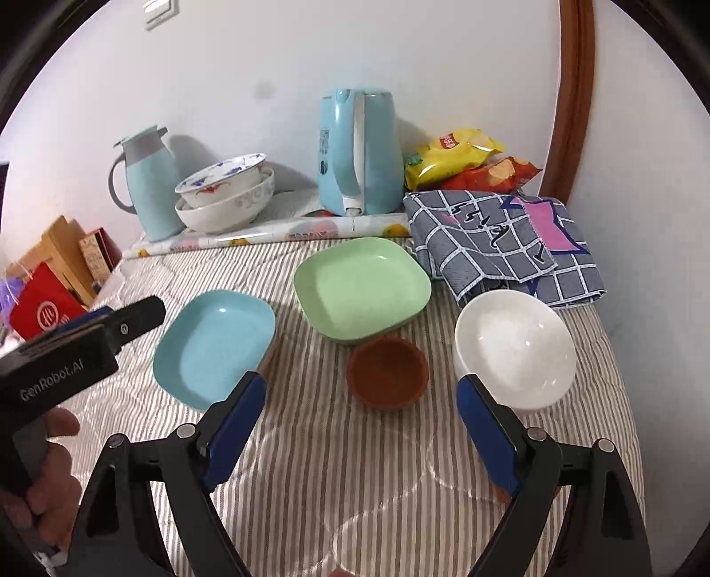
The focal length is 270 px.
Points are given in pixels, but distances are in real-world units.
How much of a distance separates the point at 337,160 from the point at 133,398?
39.5 cm

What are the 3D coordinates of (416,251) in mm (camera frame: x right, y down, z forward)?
(70, -64, 335)

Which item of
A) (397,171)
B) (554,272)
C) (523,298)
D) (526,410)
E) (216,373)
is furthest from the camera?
(397,171)

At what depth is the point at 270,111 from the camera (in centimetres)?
40.7

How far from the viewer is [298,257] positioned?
37.7 centimetres

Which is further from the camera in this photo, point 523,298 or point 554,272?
point 554,272

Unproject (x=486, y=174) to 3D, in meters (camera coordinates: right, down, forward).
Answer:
(0.188, -0.191, 0.344)

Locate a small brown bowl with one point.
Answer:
[388,373]

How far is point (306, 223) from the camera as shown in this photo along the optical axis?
1.258ft

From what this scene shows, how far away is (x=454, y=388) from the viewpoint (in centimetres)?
24.0

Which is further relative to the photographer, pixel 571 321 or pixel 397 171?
pixel 397 171

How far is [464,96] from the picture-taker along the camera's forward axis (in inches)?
14.78

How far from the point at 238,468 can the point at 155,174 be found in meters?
0.516

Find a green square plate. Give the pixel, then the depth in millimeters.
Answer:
(362, 289), 331 millimeters

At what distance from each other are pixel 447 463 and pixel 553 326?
16.1 centimetres

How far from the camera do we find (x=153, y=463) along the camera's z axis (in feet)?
0.182

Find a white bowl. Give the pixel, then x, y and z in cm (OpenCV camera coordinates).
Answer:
(515, 349), at (15.3, 4.6, 23.5)

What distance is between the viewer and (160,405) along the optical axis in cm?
23.7

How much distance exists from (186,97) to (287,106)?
23.1 centimetres

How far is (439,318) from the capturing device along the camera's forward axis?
29.5cm

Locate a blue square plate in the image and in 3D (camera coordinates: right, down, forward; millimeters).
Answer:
[213, 346], at (-168, 51, 280)
